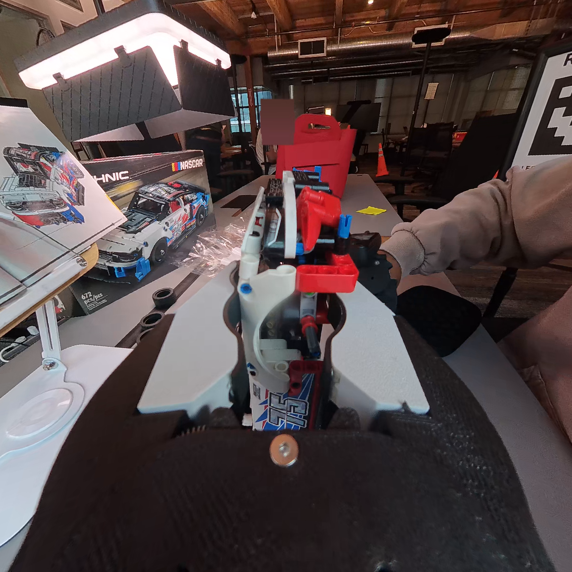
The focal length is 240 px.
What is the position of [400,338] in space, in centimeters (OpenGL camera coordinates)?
(3.9, -1.8, -8.3)

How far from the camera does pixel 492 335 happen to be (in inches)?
18.46

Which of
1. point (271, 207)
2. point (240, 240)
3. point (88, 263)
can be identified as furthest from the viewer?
point (240, 240)

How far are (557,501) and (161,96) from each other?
641mm

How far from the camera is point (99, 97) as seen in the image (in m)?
0.360

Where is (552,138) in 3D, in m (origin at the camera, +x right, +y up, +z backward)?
(0.625, 0.345, -0.562)

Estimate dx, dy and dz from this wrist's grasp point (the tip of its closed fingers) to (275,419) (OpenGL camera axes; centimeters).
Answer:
(-0.7, -10.0, -0.2)

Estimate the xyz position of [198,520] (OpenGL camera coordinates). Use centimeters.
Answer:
(-1.5, -4.0, -4.1)

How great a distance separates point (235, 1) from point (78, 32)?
7175mm

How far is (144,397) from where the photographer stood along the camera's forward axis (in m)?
0.064

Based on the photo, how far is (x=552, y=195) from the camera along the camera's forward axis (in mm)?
324

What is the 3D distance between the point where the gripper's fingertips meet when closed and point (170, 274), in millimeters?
540

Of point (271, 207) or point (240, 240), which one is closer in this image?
point (271, 207)

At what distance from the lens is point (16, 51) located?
305.4 centimetres

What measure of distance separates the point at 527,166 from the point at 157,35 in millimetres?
839

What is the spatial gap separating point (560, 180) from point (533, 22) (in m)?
7.571

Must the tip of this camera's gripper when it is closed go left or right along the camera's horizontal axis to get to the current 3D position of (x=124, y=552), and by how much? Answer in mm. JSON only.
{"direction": "left", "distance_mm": 25}

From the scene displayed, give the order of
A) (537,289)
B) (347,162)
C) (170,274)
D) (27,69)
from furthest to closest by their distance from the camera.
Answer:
(537,289), (347,162), (170,274), (27,69)

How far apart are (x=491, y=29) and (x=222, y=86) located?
7513 mm

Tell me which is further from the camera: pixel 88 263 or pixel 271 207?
pixel 88 263

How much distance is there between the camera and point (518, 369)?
0.362m

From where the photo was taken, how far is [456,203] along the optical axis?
0.382 meters

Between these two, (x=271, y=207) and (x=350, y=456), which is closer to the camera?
(x=350, y=456)

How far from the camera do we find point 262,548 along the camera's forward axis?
38mm

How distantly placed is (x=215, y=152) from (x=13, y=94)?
2.992 m

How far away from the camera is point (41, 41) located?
3.209 m

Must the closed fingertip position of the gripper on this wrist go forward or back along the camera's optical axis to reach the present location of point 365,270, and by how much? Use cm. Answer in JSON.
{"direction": "forward", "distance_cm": 16.1}
